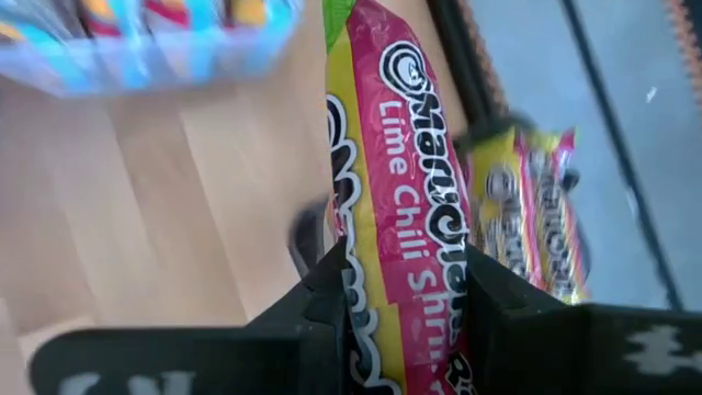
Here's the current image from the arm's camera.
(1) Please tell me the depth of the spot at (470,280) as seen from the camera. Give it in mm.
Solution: The spot at (470,280) sits about 75 mm away.
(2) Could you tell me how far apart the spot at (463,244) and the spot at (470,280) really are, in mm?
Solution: I'd say 8 mm.
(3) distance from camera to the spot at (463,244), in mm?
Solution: The camera is 74 mm from the spot at (463,244).
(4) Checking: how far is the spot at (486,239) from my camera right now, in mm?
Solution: The depth is 218 mm.
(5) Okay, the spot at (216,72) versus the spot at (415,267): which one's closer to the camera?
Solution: That's the spot at (415,267).
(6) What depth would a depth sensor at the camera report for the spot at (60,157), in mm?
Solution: Its depth is about 252 mm.
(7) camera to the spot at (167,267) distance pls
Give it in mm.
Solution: Looks like 263 mm.
